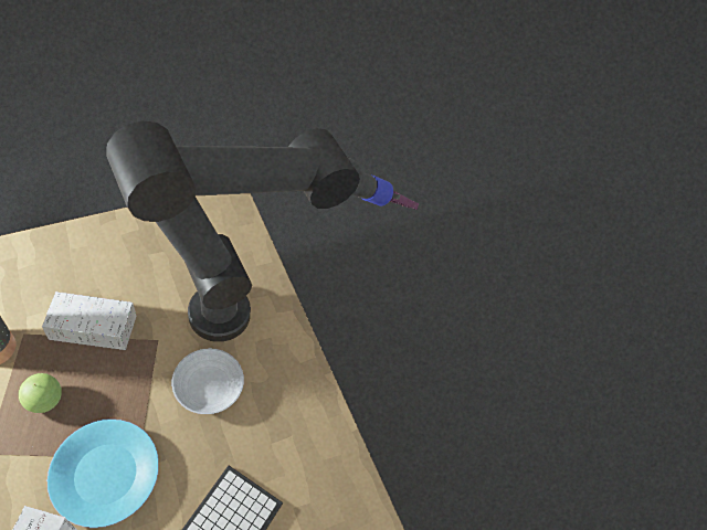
Q1. What is the true 3D distance from the plate @ (103, 473) to the box @ (90, 320)? Measure in meters. Reply in plain English.
A1. The straight-line distance between the plate @ (103, 473) and the box @ (90, 320) is 0.32 metres.

Q2. How far is the box @ (90, 320) from me, looking through this camera? Measure in meters. Reply in plain English.
A2. The scene depth at the box @ (90, 320) is 1.27 metres.

Q3. What's the camera's distance to the plate @ (103, 473)? Measure in meters. Reply in plain English.
A3. The plate @ (103, 473) has a depth from the camera of 1.15 metres.

Q4. Camera-wise, point (633, 299) or the bowl @ (208, 381), which is closer? Reply in plain English.
A4. In this photo, of point (633, 299) and the bowl @ (208, 381), the one closer to the camera is the bowl @ (208, 381).

Q5. what's the real distance the bowl @ (208, 381) to point (614, 370)
Measure in meters. Reply in plain English.
A5. Straight-line distance, the bowl @ (208, 381) to point (614, 370): 1.58 metres.

